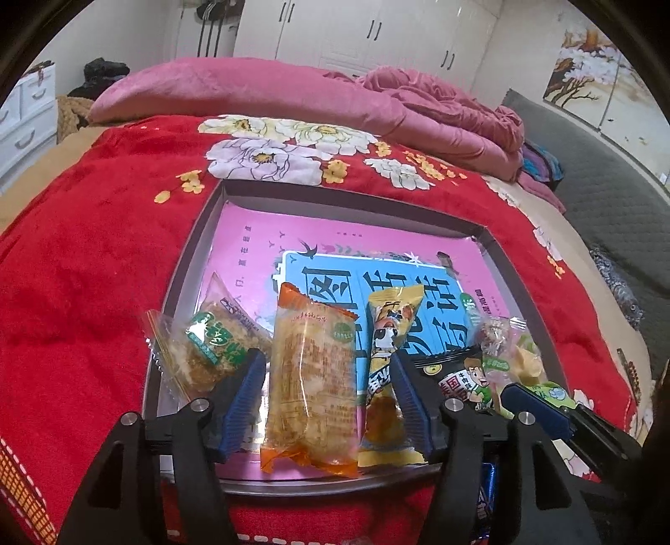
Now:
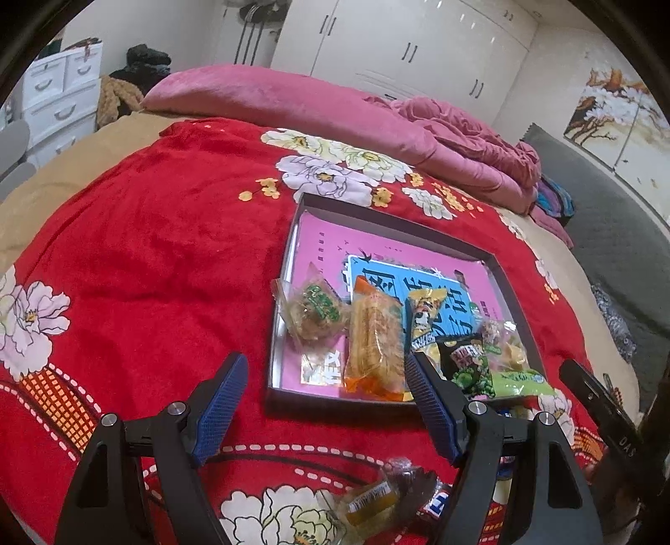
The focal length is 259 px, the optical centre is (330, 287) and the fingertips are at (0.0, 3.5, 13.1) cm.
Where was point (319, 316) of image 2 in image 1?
[209, 360]
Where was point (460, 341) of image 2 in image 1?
[448, 363]
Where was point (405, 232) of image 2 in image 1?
[367, 210]
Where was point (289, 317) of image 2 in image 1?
[169, 364]
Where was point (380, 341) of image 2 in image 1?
[307, 392]
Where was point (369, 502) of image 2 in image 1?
out of view
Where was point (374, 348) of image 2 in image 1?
[298, 406]
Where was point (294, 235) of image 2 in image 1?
[202, 237]
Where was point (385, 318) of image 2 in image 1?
[321, 349]
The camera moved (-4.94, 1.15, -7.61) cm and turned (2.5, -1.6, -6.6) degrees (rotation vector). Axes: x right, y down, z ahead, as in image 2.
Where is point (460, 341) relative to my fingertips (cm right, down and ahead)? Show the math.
In image 1: (448, 363)
Lens distortion: large, but it mostly cancels out here
Without the rotation = (448, 363) rotated by (-2.5, 1.6, 6.6) degrees = (448, 390)
Disparity in y = 390 - 341 = 49 px
Pixels from centre = 390 - 287 = 103 px
Depth = (focal length · move down - pixels from centre · move ahead) / disparity = (259 · 1.15 - 103 · (-7.61)) / 49 = (297.85 - (-783.83)) / 49 = 1081.68 / 49 = 22.1 cm
Right of the camera ≈ 12.4 cm
Down from the camera ≈ 5.1 cm
Offset = (right, down, depth) - fingertips = (12.4, 5.1, 22.1) - (0.0, 3.5, 13.1) = (12.4, 1.6, 9.0) cm
Between the fingers? no
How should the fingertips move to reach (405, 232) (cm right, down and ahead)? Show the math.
In image 1: (367, 210)
Lens distortion: too large to triangulate
Estimated depth ≈ 33.0 cm
Right of the camera ≈ 10.1 cm
Down from the camera ≈ -7.4 cm
Offset = (right, down, depth) - fingertips = (10.1, -7.4, 33.0) - (0.0, 3.5, 13.1) = (10.1, -10.9, 19.9) cm
Between the fingers? no
